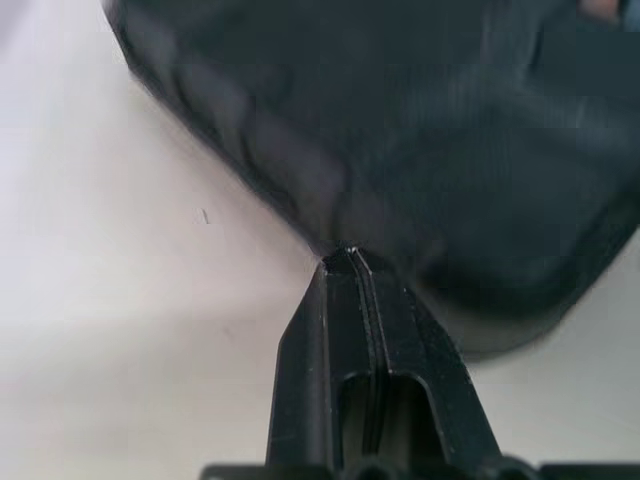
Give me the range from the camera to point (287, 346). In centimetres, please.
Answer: Around 6 centimetres.
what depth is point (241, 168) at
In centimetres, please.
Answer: Somewhere near 14 centimetres.
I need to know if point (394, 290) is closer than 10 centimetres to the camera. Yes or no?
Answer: yes
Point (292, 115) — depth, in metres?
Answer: Close to 0.12 metres.
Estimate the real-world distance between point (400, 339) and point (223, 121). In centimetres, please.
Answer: About 10 centimetres, straight-line.
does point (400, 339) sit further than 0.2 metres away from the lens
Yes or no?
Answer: no
